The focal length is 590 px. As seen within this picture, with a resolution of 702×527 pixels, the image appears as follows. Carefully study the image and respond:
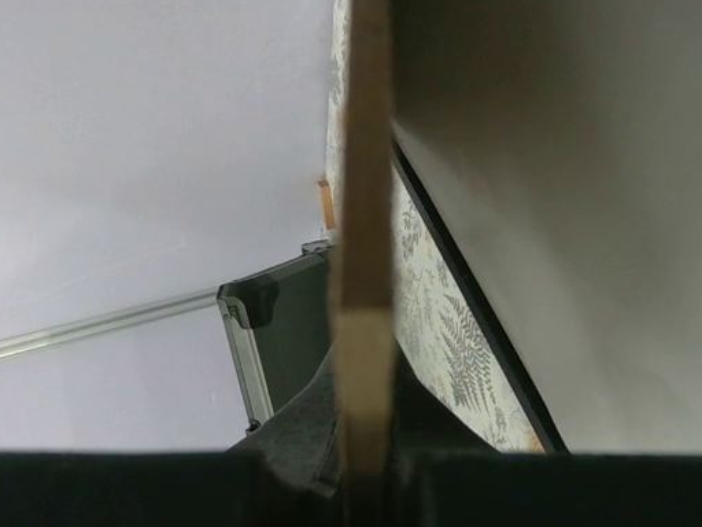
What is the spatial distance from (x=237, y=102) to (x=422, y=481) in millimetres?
712

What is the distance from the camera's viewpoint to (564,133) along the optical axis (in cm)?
25.2

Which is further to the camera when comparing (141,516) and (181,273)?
(181,273)

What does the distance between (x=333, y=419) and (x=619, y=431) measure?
0.224 metres

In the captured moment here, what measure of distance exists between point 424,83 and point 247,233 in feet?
2.167

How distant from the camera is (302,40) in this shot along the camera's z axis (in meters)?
0.641

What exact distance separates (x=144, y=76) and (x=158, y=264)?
45.3 centimetres

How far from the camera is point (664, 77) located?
188 mm

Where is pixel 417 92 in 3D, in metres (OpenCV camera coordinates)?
(0.048, -0.122, 0.422)

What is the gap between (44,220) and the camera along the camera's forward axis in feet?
2.602

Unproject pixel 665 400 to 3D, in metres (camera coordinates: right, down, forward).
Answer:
(0.124, 0.054, 0.227)

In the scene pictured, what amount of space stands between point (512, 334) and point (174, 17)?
0.435 meters

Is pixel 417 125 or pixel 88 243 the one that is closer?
pixel 417 125

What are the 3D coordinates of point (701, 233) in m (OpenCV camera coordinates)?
(0.115, -0.010, 0.188)

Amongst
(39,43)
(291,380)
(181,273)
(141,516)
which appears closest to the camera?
(141,516)

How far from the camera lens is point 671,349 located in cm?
21.7

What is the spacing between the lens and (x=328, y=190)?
2.995 feet

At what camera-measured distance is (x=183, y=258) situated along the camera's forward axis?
3.378ft

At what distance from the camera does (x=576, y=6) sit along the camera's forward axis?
0.731 ft

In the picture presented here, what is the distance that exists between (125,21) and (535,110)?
43.4 cm

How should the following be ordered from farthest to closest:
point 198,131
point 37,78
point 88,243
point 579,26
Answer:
point 88,243
point 198,131
point 37,78
point 579,26

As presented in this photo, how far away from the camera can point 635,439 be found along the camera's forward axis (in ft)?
0.835

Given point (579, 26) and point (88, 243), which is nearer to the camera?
point (579, 26)
